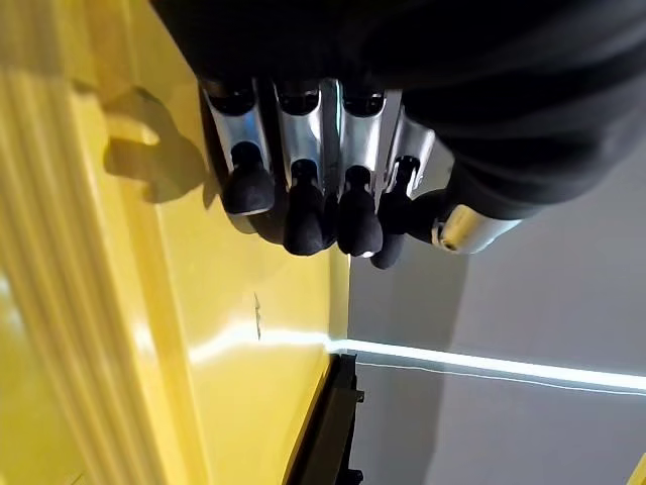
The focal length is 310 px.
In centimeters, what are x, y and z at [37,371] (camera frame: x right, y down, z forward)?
(-9.9, 3.7, 10.7)

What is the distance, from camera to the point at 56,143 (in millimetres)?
90

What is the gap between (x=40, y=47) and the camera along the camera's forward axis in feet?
0.27

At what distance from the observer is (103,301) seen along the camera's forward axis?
107mm

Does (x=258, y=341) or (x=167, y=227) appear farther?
(x=258, y=341)

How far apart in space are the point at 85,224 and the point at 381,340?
92.8 centimetres

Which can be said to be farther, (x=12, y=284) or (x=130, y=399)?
(x=130, y=399)

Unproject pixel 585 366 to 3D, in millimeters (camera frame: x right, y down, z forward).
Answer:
(700, 282, 858)

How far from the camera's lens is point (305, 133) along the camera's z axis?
10.5 cm

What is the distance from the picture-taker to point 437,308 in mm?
894

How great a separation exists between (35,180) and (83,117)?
0.075 ft

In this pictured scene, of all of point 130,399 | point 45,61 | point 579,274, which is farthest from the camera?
point 579,274

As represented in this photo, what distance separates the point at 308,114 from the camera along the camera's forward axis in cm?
9.9

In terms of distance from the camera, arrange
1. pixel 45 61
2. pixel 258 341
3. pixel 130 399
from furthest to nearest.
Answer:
pixel 258 341 > pixel 130 399 > pixel 45 61

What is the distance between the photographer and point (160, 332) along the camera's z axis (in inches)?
5.10

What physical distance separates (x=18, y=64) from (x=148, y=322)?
8.8 centimetres

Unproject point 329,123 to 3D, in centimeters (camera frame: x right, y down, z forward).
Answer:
(0.0, -5.0, 11.2)

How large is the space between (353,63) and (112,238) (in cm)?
9.4

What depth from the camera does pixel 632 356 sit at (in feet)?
2.70

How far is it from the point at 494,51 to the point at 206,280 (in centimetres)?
14.2

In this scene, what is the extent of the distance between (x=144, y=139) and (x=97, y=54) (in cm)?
2.7

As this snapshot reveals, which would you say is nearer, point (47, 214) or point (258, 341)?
point (47, 214)

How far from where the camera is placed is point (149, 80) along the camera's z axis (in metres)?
0.11
